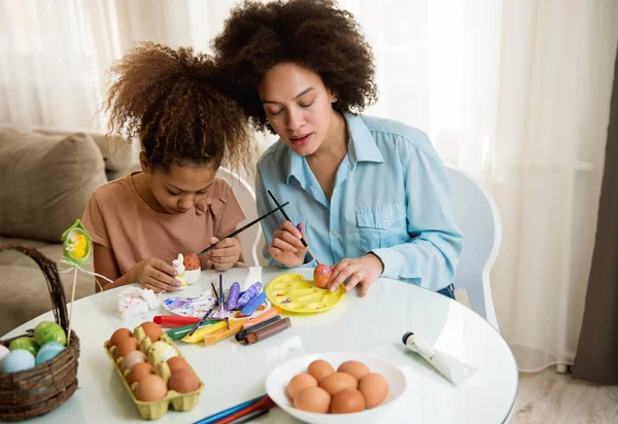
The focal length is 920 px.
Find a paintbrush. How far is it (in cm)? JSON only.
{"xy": [246, 226], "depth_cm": 200.0}
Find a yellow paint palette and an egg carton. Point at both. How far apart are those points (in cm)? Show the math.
Yellow paint palette: pixel (302, 294), depth ≈ 182.7 cm
Egg carton: pixel (162, 373), depth ≈ 147.5 cm
Offset in the image plane ≈ 24.0 cm
Depth offset = 182.7 - 147.5 = 35.2 cm
Total distance = √(offset in the image plane² + depth offset²) = √(24.0² + 35.2²) = 42.6 cm
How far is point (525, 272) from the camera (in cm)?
272.8
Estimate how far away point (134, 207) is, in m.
2.218
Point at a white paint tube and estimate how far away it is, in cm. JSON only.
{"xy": [439, 359], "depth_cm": 154.7}
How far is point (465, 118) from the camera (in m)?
2.625
